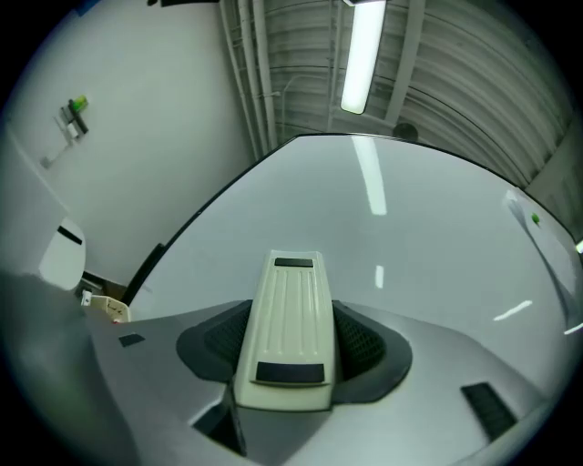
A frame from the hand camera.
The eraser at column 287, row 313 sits 79 mm from the camera.
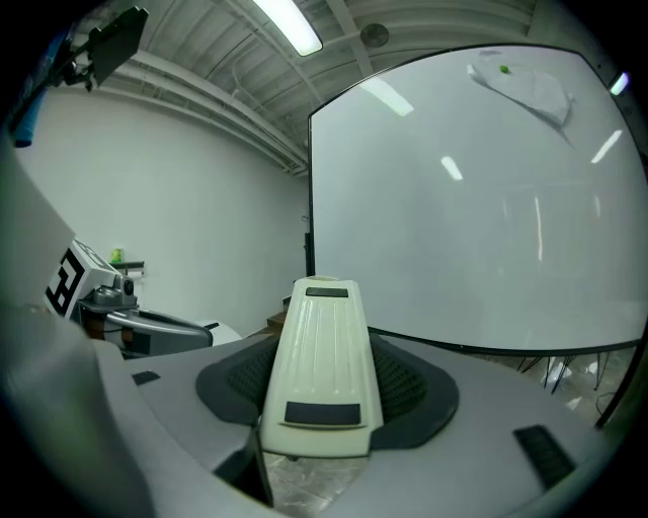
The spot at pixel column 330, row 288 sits 110 mm from the camera.
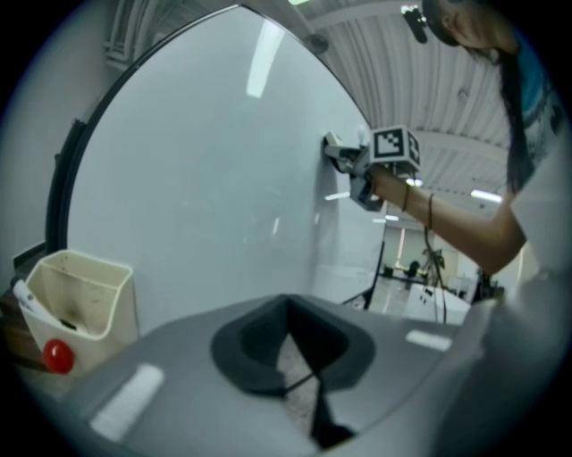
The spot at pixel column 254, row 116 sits 198 mm from the camera.
